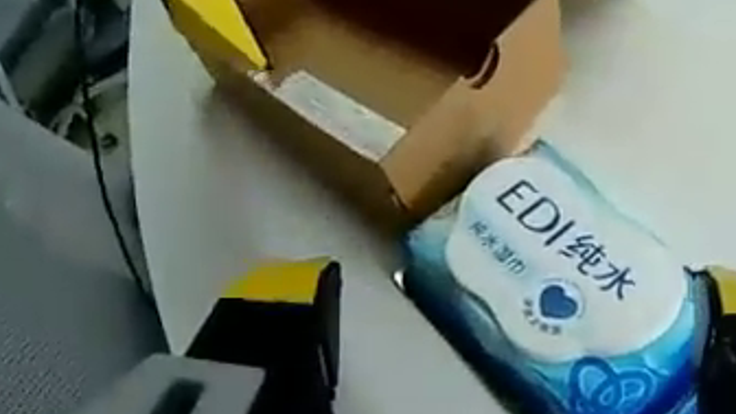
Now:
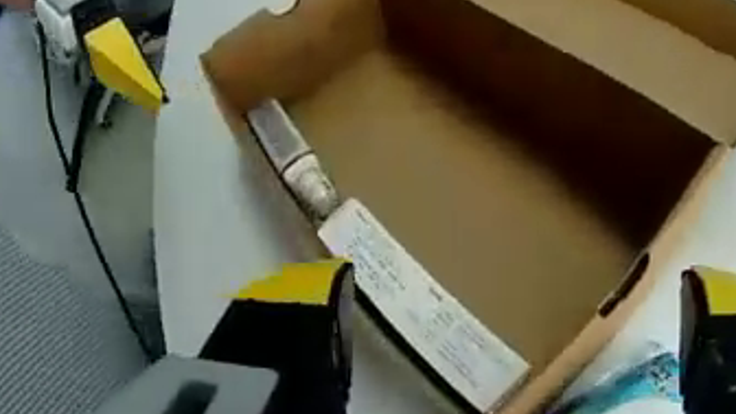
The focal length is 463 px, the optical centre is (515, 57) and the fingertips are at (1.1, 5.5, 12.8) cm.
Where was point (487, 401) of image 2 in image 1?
[380, 154]
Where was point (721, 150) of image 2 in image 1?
out of view
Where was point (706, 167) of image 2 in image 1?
out of view
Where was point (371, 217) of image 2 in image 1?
[312, 76]
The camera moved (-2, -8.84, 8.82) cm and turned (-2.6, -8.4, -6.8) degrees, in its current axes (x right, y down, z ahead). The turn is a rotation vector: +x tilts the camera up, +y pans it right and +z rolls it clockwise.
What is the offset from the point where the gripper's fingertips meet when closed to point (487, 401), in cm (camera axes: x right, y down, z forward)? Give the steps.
Match in image 1: (380, 154)
Lens distortion: too large to triangulate
Depth ≈ 13.7 cm
Right of the camera ≈ -1.0 cm
Down from the camera ≈ 12.8 cm
Offset = (right, down, depth) - fingertips = (-1.0, 12.8, 13.7) - (1.1, 5.5, 12.8) = (-2.1, 7.3, 0.9) cm
Between the fingers? no
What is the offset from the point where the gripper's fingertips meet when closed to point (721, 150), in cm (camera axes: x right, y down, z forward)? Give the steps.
Match in image 1: out of view, so can't triangulate
Depth ≈ 18.0 cm
Right of the camera ≈ 8.8 cm
Down from the camera ≈ 3.9 cm
Offset = (right, down, depth) - fingertips = (8.8, 3.9, 18.0) - (1.1, 5.5, 12.8) = (7.7, -1.6, 5.2) cm
Between the fingers? no
